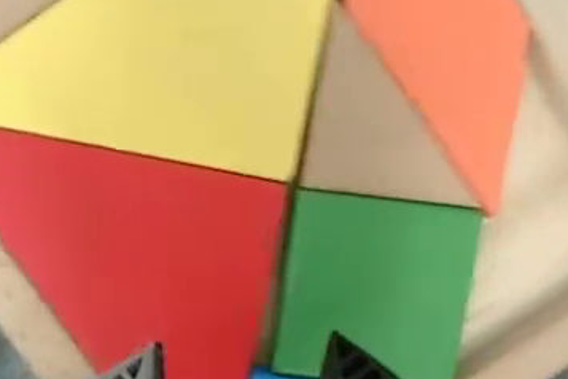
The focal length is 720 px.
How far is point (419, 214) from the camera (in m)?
0.136
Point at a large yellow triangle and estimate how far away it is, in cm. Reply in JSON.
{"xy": [166, 39], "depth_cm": 13.0}
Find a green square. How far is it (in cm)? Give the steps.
Location: (387, 285)
Edge pixels: (281, 277), (466, 304)
Span in pixels = sqrt((466 - 281)**2 + (304 - 277)**2) = 187 px
True span ~ 3.6 cm
Distance from the camera = focal length * true span / span in pixels = 720 * 3.6 / 187 = 13.9 cm
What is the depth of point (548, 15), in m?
0.132
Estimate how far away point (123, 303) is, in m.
0.138
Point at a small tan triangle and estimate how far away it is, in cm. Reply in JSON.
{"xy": [374, 134], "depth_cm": 13.4}
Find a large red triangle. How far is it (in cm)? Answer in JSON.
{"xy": [108, 236], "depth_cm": 13.5}
